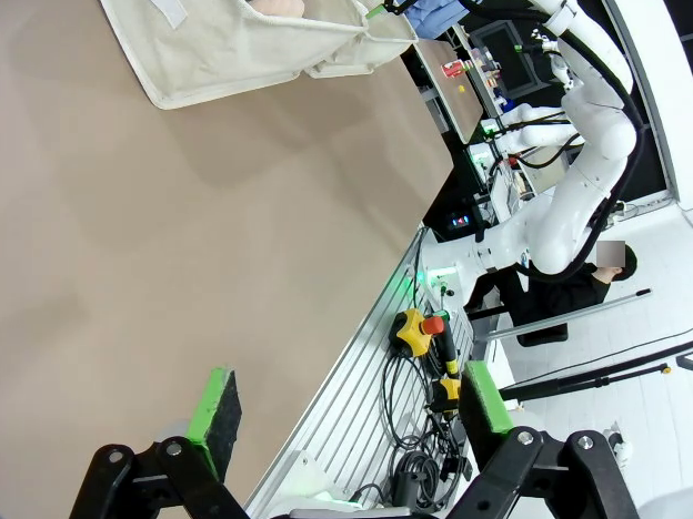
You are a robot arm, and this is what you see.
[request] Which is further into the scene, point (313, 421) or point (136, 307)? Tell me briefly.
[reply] Point (313, 421) is further away.
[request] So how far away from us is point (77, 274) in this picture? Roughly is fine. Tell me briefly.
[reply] I'd estimate 237 millimeters.
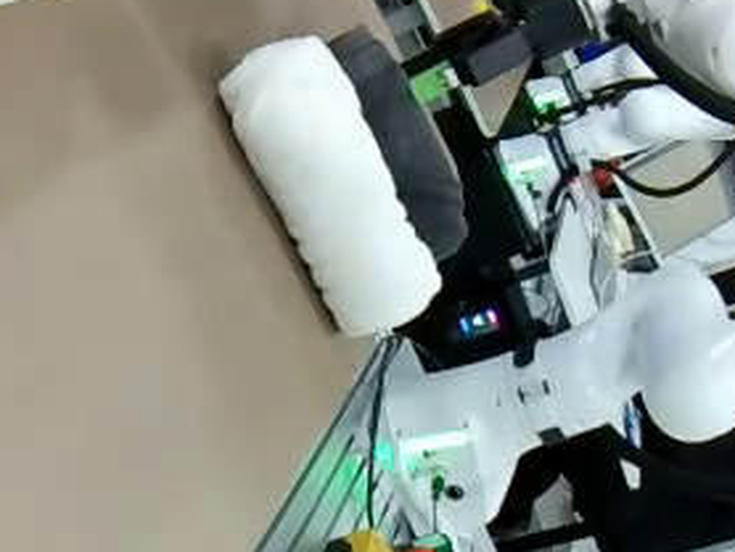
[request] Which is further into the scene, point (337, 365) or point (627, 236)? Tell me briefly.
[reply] Point (627, 236) is further away.
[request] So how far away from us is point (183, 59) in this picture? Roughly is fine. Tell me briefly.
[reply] I'd estimate 638 millimeters.
